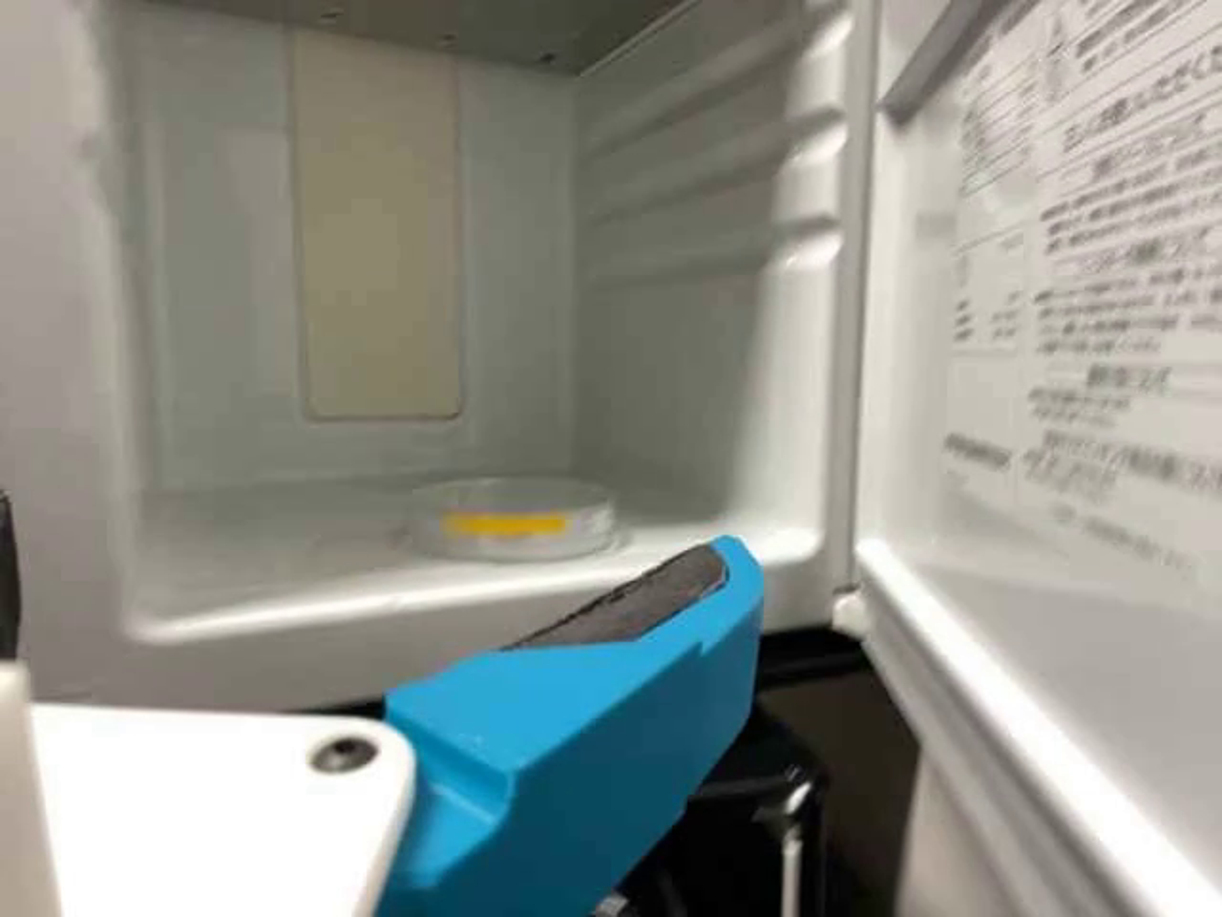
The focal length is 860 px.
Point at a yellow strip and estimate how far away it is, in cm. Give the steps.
Location: (461, 524)
Endpoints: (443, 523), (565, 526)
Size in the image = √((565 - 443)² + (526 - 523)²) = 122 px
Physical size ≈ 5.0 cm
Distance from the camera = focal length × physical size / size in the image = 860 × 5.0 / 122 = 35.2 cm
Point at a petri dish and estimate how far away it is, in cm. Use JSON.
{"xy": [562, 526], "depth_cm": 34.3}
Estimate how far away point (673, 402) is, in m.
0.460
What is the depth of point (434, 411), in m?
0.549
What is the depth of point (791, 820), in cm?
31.6
